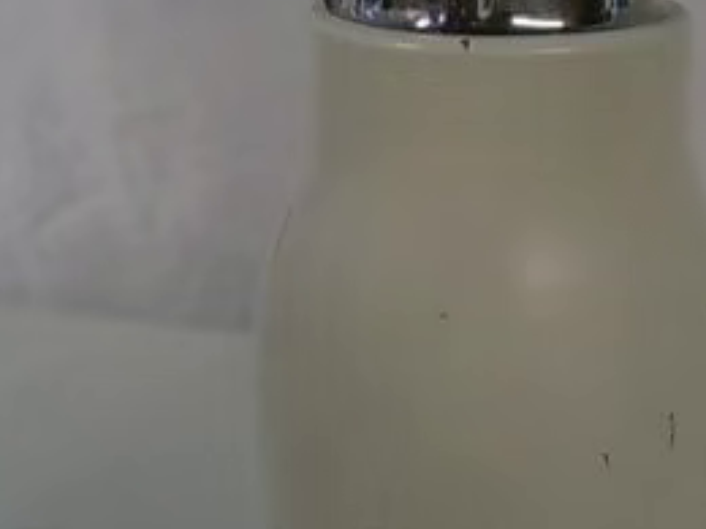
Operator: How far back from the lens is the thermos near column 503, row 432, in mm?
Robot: Roughly 124 mm.
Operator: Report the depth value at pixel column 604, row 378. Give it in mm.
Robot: It's about 124 mm away.
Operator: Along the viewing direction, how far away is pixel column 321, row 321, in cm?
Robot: Looks like 13.3 cm.
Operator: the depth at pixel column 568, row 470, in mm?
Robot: Roughly 126 mm from the viewpoint.
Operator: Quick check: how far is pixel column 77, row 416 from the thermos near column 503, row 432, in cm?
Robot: About 36.5 cm apart.
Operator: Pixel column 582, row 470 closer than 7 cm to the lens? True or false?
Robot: False
